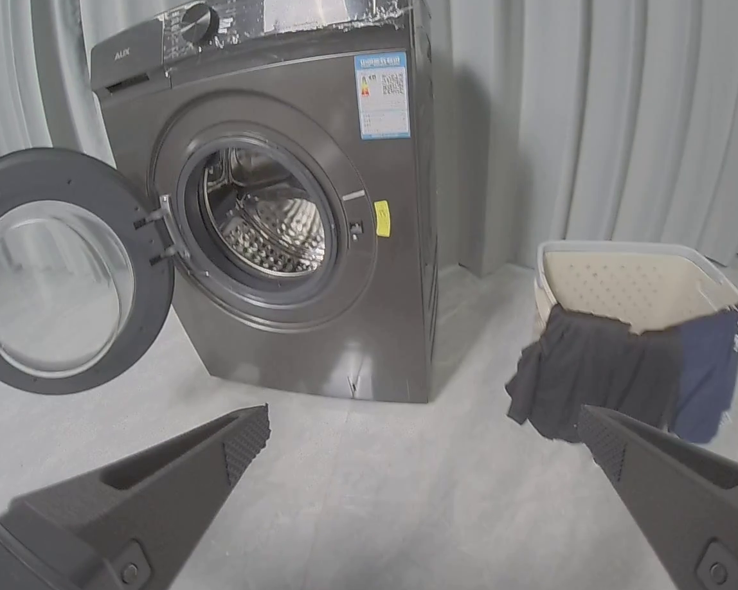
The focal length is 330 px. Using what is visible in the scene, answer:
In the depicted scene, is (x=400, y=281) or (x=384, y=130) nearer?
(x=384, y=130)

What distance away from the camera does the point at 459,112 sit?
86.9 cm

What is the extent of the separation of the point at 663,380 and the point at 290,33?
746 millimetres

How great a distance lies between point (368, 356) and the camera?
0.675 meters

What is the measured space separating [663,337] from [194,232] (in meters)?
0.834

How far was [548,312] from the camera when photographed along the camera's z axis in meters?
0.501

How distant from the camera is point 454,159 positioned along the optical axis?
0.968 metres

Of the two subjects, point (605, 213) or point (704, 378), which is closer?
point (704, 378)

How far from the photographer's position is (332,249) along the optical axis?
1.791ft

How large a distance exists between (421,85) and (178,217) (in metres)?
0.492

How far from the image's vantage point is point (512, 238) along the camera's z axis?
1106 mm

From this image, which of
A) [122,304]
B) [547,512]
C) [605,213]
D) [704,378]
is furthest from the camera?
[605,213]

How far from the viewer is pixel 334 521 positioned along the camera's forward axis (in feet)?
1.912

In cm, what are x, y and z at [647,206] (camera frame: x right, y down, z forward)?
(92.4, -26.9, 85.7)

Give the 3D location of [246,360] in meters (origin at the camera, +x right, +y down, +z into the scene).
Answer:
(-0.290, 0.159, 0.790)

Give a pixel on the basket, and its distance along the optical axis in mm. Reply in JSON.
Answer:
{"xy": [635, 275], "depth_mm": 592}

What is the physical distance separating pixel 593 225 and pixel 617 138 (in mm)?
305

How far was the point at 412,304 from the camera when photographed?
1.875 ft
